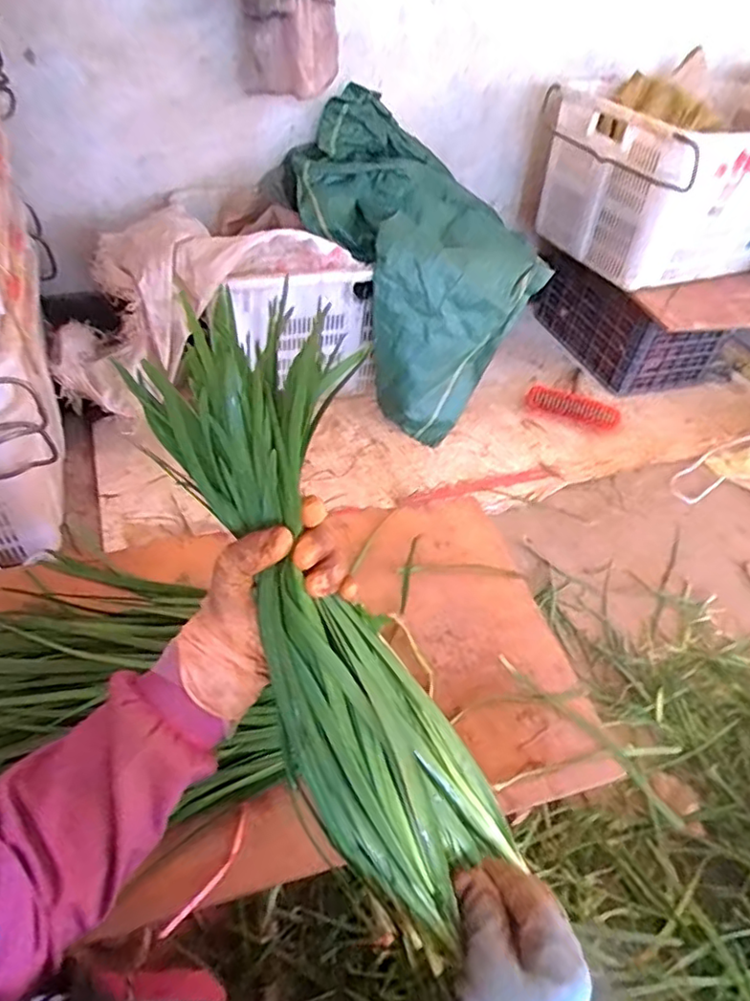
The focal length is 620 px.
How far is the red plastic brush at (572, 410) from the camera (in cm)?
154.8
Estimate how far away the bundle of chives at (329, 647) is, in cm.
39.0
